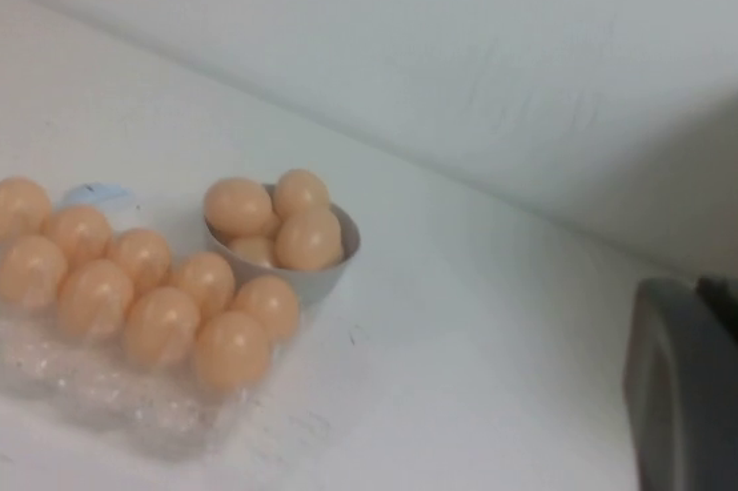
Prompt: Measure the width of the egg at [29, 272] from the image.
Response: 4.0 centimeters

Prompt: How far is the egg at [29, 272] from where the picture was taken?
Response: 47.8 centimeters

